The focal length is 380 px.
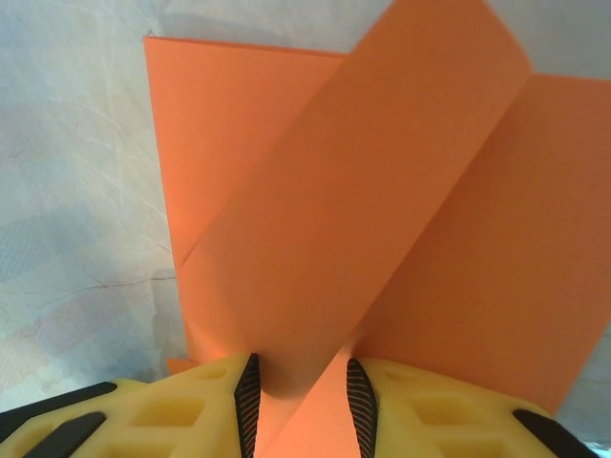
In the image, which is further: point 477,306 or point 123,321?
point 123,321

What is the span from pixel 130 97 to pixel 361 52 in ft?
0.196

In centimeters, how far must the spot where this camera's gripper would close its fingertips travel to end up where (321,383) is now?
0.8

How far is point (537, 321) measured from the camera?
0.215ft

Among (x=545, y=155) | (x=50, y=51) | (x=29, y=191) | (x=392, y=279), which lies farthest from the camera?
(x=29, y=191)

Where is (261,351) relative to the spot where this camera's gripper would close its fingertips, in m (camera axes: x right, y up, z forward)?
(-0.011, 0.005, 0.001)

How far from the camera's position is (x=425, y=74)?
0.059 metres

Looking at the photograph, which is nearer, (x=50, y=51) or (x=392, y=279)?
(x=392, y=279)

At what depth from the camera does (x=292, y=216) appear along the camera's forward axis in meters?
0.079

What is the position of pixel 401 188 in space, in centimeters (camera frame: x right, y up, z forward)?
(1.8, 0.7, 6.7)

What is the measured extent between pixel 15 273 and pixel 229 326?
136 millimetres

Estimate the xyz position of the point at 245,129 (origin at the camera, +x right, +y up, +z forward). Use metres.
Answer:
(-0.011, 0.021, 0.078)

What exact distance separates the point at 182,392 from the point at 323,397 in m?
0.044

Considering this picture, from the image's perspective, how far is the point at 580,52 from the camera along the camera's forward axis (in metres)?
0.048

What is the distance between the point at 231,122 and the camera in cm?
7.9

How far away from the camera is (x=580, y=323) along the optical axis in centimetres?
6.2

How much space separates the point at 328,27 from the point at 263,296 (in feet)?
0.188

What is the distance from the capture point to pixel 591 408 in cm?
6.7

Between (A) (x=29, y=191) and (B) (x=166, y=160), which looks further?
(A) (x=29, y=191)

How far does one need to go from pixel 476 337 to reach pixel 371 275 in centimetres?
2.3

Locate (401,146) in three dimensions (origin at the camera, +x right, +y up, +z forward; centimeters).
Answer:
(1.7, 1.4, 6.4)

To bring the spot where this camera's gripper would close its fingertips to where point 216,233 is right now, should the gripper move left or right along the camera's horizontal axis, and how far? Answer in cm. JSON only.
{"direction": "left", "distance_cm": 2.2}

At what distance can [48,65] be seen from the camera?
101mm

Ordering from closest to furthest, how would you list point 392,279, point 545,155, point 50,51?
point 545,155 → point 392,279 → point 50,51

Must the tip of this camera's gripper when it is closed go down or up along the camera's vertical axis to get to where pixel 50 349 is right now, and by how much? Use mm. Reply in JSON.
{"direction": "down", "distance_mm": 26}

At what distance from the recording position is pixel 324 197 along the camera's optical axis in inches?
2.92

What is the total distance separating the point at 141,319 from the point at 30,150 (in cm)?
6.8
